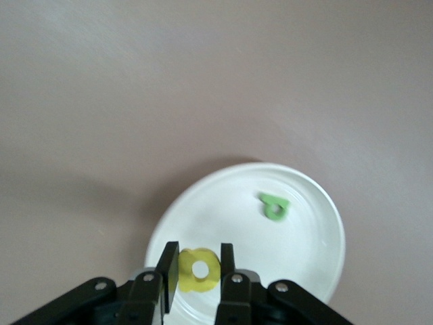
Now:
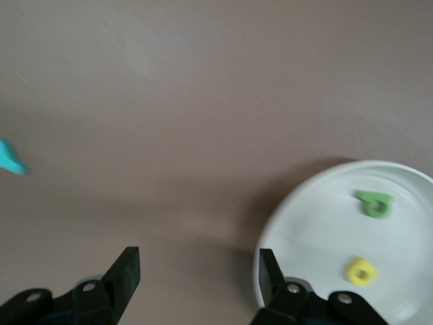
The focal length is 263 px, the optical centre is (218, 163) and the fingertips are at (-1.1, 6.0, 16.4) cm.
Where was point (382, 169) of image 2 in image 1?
[286, 175]
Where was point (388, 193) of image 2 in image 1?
[288, 199]
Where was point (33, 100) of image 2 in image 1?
out of view
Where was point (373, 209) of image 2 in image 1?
[272, 212]
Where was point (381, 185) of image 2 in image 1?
[283, 190]
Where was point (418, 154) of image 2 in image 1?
[319, 167]
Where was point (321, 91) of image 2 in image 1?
[243, 90]
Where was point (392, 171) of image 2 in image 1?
[294, 178]
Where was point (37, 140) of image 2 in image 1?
out of view
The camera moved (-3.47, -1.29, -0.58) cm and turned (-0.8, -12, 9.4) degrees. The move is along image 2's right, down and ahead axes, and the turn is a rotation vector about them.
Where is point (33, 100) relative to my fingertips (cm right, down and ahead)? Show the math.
Match in image 1: out of view, so can't triangulate
Depth ≈ 22.5 cm
Right of the camera ≈ -16.0 cm
Down from the camera ≈ -5.5 cm
From the fingertips = (right, down, depth) - fingertips = (-16.0, -5.5, 22.5) - (-1.1, 6.0, 16.4) = (-14.9, -11.5, 6.1) cm
If I closed now, would that point be between the fingertips? no
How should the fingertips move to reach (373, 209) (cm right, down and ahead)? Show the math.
Match in image 1: (272, 212)
Lens distortion: small
Without the rotation = (272, 212) rotated by (0.8, 12, -9.4) degrees = (340, 197)
Disparity in x = 340 - 373 = -33 px
Pixels from centre = 340 - 218 = 122 px
Depth = (focal length × move right - pixels from centre × move ahead) / disparity = (263 × (-3.47) - 122 × (-0.58)) / (-33) = (-912.61 - (-70.76)) / (-33) = -841.85 / (-33) = 25.5 cm
Right of the camera ≈ 15.2 cm
Down from the camera ≈ 4.5 cm
From the fingertips = (right, down, depth) - fingertips = (15.2, 4.5, 25.5) - (-1.1, 6.0, 16.4) = (16.3, -1.5, 9.1) cm
If I closed now, would that point be between the fingertips? no
